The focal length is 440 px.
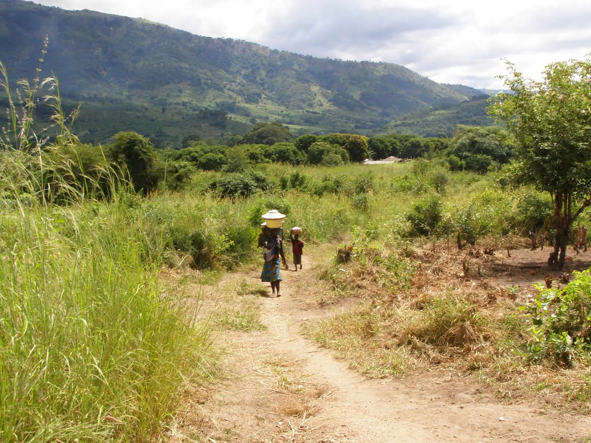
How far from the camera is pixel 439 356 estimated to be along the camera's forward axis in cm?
418

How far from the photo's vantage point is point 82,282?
2.83 m

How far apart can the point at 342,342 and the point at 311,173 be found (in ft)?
60.0

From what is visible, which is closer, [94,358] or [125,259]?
[94,358]

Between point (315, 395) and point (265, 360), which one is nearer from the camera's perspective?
point (315, 395)

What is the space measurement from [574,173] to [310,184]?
1232 cm

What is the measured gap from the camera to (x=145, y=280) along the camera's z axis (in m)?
3.24

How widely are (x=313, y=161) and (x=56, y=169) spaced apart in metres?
31.3

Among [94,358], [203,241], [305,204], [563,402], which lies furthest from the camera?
[305,204]

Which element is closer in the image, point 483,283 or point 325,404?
point 325,404

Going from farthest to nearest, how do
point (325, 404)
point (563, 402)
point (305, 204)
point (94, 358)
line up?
1. point (305, 204)
2. point (325, 404)
3. point (563, 402)
4. point (94, 358)

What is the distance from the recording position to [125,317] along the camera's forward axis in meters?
2.96

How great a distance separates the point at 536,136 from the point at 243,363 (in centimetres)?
576

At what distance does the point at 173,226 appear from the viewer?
29.4ft

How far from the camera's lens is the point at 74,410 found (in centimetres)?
238

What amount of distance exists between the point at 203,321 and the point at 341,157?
97.8ft

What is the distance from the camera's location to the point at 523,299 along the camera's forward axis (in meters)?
5.32

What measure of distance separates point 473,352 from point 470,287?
1404 millimetres

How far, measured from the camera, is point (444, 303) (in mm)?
4617

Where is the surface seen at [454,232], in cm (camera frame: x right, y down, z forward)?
(367, 24, 1005)

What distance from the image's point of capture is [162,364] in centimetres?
302

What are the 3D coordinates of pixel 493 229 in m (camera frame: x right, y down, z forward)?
(4.52, 0.17, 9.95)

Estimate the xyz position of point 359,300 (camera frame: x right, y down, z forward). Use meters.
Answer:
(0.95, 1.17, 6.48)
